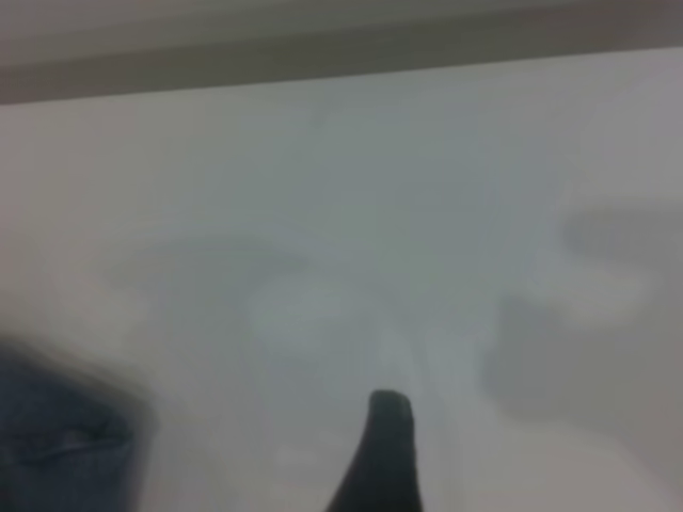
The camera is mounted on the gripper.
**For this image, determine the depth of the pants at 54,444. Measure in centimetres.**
Depth: 40.1 centimetres.

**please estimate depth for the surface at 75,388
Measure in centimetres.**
Approximately 40.2 centimetres.

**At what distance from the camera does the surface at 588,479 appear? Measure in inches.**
13.6 inches.

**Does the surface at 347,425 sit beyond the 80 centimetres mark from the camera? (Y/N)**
N

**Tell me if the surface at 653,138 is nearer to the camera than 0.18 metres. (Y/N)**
N

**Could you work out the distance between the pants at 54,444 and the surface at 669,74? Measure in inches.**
Just about 16.5 inches.

